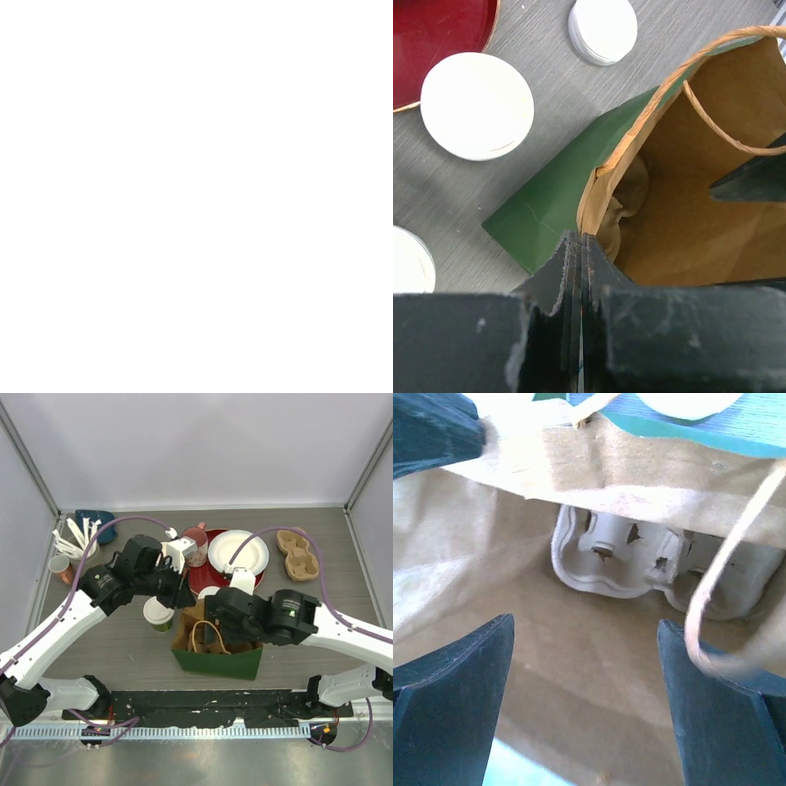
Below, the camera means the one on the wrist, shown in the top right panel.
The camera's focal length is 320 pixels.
Prompt: distance from camera to the round red plate at pixel (398, 57)?
a: 4 cm
b: 33 cm
c: 16 cm
d: 8 cm
Response: b: 33 cm

Prompt: Which is closer to where the photo was taken from, pixel (457, 73) or pixel (530, 44)?
a: pixel (530, 44)
b: pixel (457, 73)
Response: b: pixel (457, 73)

Prompt: Estimate the camera's range to pixel (395, 156).
a: 51 cm
b: 34 cm
Response: b: 34 cm

Prompt: Estimate depth: pixel (445, 37).
a: 35 cm
b: 17 cm
Response: a: 35 cm

Prompt: Give me the depth of pixel (421, 258).
a: 24 cm
b: 15 cm
Response: a: 24 cm

